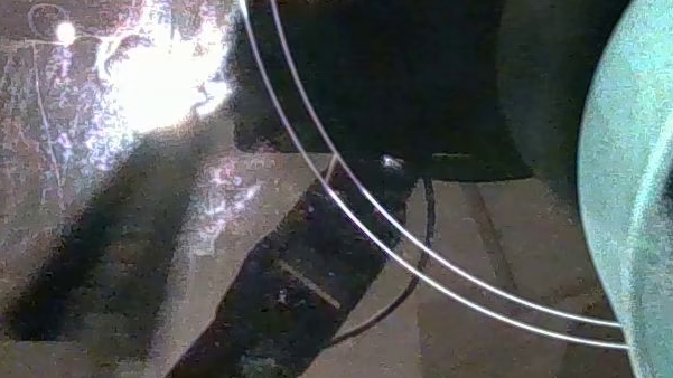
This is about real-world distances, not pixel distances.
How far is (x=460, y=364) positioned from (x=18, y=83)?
0.389 ft

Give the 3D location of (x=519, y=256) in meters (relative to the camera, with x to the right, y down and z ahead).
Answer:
(0.042, 0.015, 0.166)

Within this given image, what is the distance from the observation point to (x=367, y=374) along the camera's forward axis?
0.18 meters

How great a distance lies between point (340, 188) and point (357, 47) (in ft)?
0.10

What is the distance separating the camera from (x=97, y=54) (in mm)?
145

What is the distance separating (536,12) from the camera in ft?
0.46

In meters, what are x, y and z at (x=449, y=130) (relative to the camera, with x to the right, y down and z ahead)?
(0.024, -0.012, 0.153)

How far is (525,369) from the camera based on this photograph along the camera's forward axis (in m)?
0.18

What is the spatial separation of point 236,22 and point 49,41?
0.04 m

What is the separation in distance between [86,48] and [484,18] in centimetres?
7.8

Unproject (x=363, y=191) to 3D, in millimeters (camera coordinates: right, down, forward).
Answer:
(6, 1, 159)

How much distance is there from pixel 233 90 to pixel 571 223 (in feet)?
0.26

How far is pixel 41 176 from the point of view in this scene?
157mm

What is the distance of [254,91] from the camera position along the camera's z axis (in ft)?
0.49

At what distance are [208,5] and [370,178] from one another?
4.9cm

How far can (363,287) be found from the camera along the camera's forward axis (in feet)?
0.56

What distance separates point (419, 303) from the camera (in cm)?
17.2

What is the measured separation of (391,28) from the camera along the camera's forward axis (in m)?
0.14
